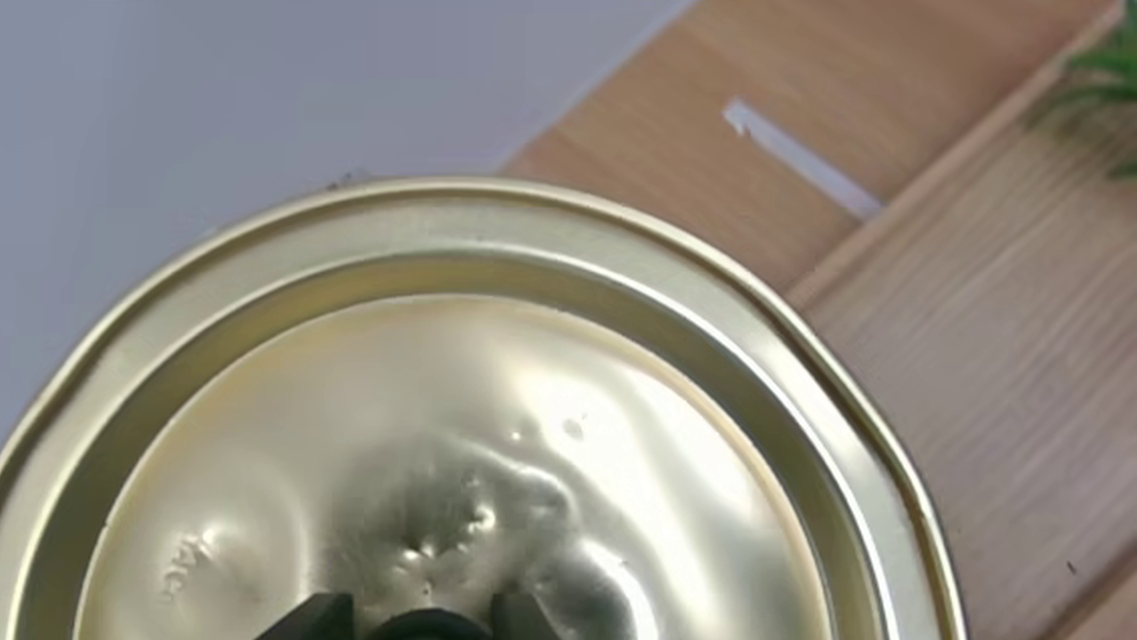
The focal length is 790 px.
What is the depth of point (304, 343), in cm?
15.6
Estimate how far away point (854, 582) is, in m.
0.14
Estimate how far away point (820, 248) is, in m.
0.34
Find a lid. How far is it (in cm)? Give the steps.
Location: (445, 391)
Opposite edges: (1, 457), (952, 578)
Apparent span = √((952 − 1)² + (578 − 457)²) = 959 px
Physical span ≈ 17.4 cm
Distance from the camera = focal length × physical span ÷ apparent span = 790 × 17.4 ÷ 959 = 14.3 cm
